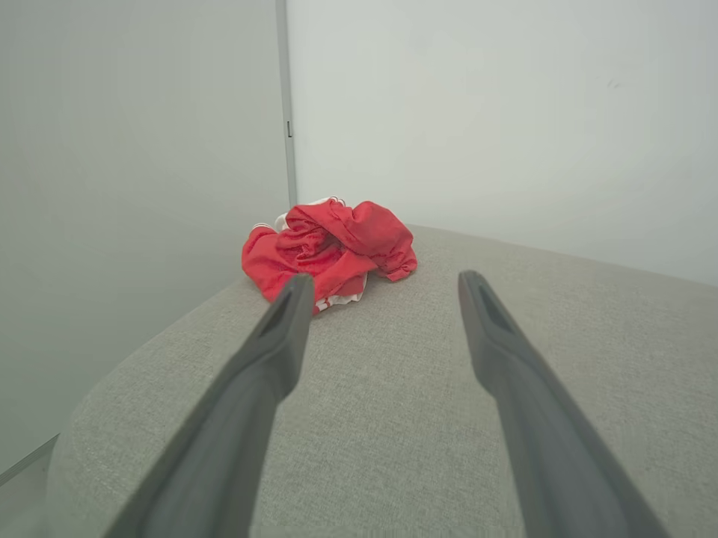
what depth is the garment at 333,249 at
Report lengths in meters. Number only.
0.376
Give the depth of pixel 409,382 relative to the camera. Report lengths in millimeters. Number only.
292
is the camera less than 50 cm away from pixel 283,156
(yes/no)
no
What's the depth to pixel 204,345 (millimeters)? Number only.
359
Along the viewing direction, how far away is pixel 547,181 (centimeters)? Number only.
65.8
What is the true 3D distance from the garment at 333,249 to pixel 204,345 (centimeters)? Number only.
14.9
